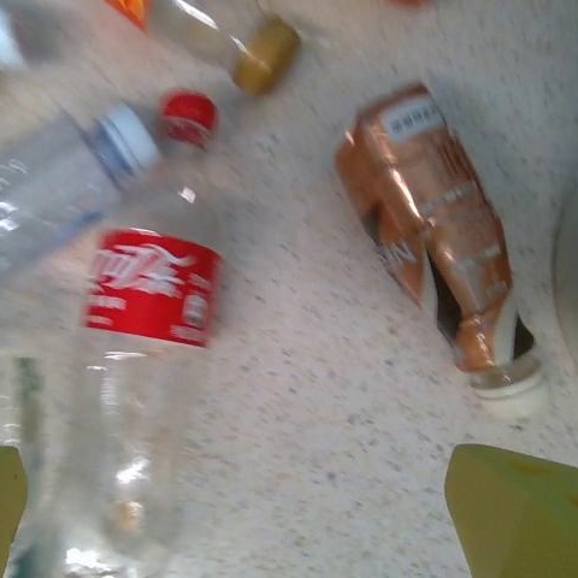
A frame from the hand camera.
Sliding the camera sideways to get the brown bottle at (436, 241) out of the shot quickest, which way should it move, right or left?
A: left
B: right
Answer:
A
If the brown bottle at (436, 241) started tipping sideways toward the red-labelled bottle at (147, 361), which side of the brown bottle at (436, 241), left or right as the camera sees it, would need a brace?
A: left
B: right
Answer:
A
